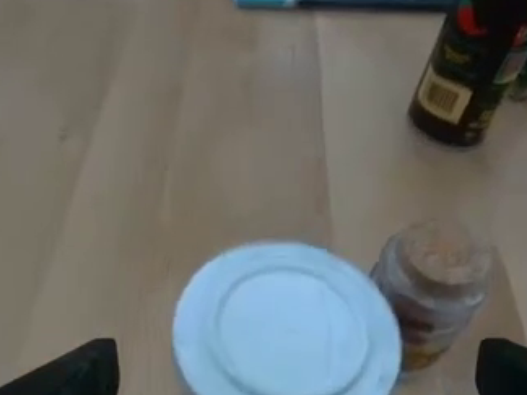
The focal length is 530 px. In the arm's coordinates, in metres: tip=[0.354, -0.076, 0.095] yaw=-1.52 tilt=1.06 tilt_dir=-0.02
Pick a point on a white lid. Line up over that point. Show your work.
White lid: at (287, 335)
Going straight down, the gripper lands at: (301, 365)
Gap right in the image ≈ -0.005 m
Gap up in the image ≈ -0.001 m
Image right, in the arm's axes = (cos(yaw), sin(yaw)) = (cos(-1.52), sin(-1.52)) = (0.051, -0.999)
Image up, in the arm's axes = (-sin(yaw), cos(yaw)) = (0.999, 0.051)
Move = gap right × image right + gap up × image up = -0.005 × (0.051, -0.999) + (-0.001) × (0.999, 0.051) = (-0.001, 0.005) m
New position = tip + move = (0.354, -0.076) + (-0.001, 0.005) = (0.353, -0.071) m
Distance to move = √((-0.001)² + 0.005²) = 0.005 m
Lined up before moving (within 0.02 m)? 0.005 < 0.02, so yes
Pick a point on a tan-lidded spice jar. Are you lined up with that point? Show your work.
Tan-lidded spice jar: at (431, 273)
Going straight down, the gripper lands at: (301, 365)
Gap right in the image ≈ 0.053 m
Gap up in the image ≈ 0.056 m
Image right, in the arm's axes = (cos(yaw), sin(yaw)) = (cos(-1.52), sin(-1.52)) = (0.051, -0.999)
Image up, in the arm's axes = (-sin(yaw), cos(yaw)) = (0.999, 0.051)
Move = gap right × image right + gap up × image up = 0.053 × (0.051, -0.999) + 0.056 × (0.999, 0.051) = (0.059, -0.050) m
New position = tip + move = (0.354, -0.076) + (0.059, -0.050) = (0.413, -0.126) m
Distance to move = √(0.059² + (-0.050)²) = 0.077 m
Lined up (within 0.02 m)? 0.077 ≥ 0.02, so no
